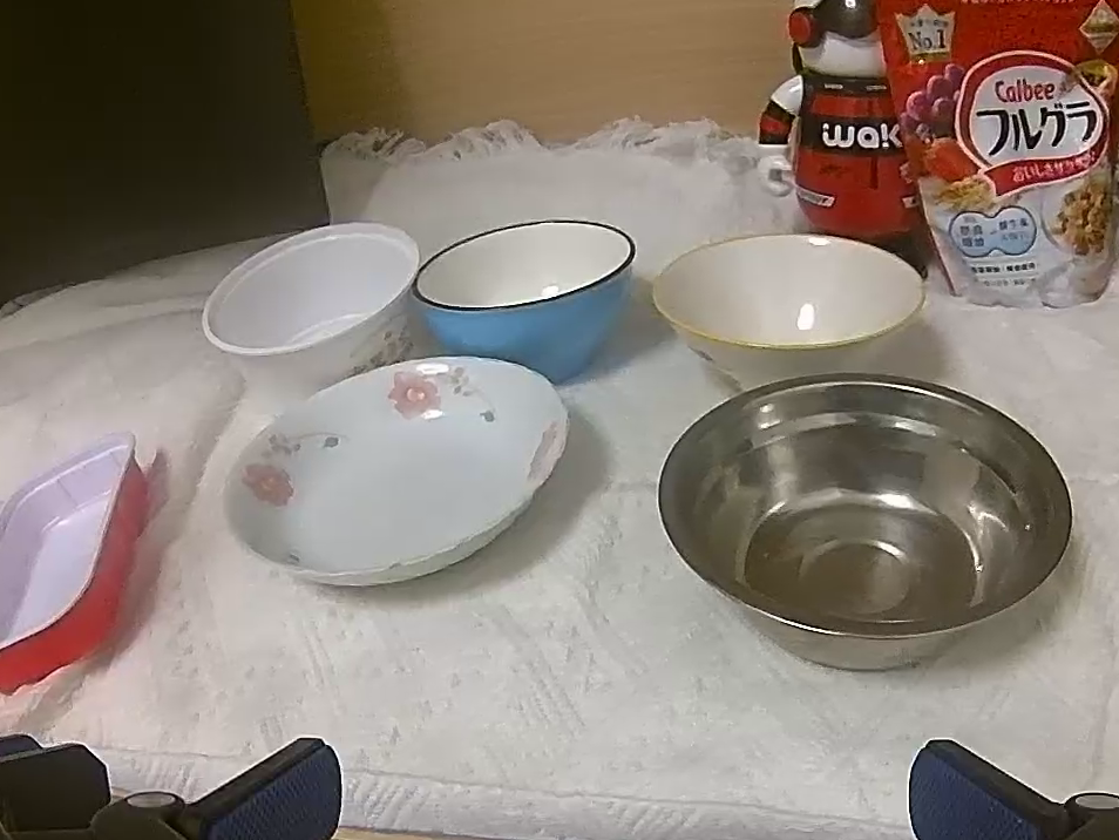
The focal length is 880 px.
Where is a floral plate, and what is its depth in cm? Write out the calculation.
Position in the image: (392, 474)
Edges: (232, 528), (567, 416)
Size in pixels = sqrt((567 - 232)^2 + (528 - 416)^2) = 353 px
True size: about 18.8 cm
Depth = focal length * true size / size in pixels = 880 * 18.8 / 353 = 46.9 cm
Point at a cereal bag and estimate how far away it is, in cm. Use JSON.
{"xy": [1005, 56], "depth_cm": 46.6}
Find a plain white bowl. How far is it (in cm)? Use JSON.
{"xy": [764, 305], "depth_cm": 56.1}
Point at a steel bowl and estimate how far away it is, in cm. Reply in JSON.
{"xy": [868, 516], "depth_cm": 40.8}
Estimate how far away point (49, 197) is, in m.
0.664
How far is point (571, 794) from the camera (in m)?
0.320
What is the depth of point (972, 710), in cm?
32.7
